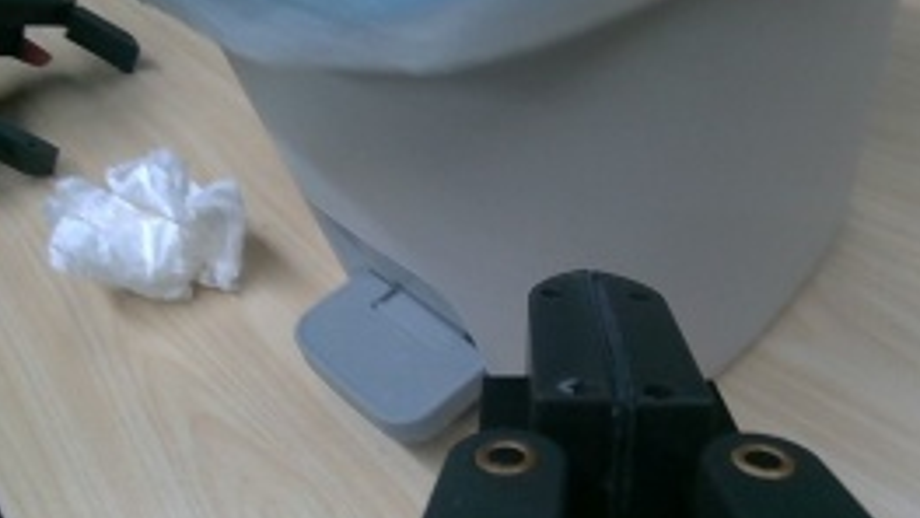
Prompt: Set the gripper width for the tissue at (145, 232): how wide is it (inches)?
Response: Looks like 2.2 in.

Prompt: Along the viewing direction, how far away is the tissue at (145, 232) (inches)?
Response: 11.8 in.

